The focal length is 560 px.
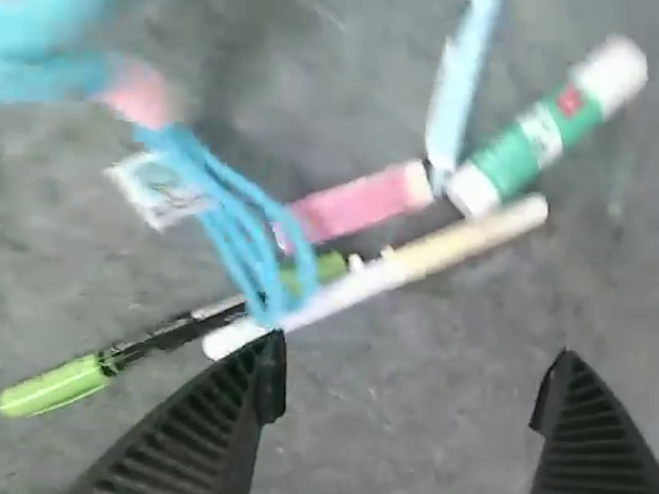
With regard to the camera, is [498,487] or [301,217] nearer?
[301,217]

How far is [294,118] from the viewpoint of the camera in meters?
0.22

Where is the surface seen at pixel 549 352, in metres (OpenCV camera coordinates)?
(0.091, 0.044, 0.232)

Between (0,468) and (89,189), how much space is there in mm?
120

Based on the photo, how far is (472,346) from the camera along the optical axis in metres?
0.23

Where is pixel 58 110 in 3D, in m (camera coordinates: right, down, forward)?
(-0.099, -0.050, 0.210)

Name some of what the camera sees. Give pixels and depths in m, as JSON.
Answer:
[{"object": "cream pen", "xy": [427, 255], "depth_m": 0.219}, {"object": "green-and-white tube", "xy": [539, 124], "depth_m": 0.213}, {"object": "pink stick", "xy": [357, 203], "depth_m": 0.210}, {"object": "small tag", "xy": [155, 187], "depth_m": 0.216}, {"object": "pale blue pen", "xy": [463, 74], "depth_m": 0.216}, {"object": "green-capped pen", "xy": [113, 367], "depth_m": 0.218}]

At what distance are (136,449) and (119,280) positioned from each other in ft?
0.46

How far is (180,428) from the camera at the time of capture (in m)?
0.10

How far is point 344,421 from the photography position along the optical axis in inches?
9.15

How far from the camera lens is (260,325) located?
0.22 metres

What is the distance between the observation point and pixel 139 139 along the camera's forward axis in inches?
8.42

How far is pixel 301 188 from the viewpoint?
0.22 meters

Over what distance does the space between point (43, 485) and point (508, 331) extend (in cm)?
20.0

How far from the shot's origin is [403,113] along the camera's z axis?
0.22m

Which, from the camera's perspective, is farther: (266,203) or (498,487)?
(498,487)

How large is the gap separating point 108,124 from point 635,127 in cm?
20.2
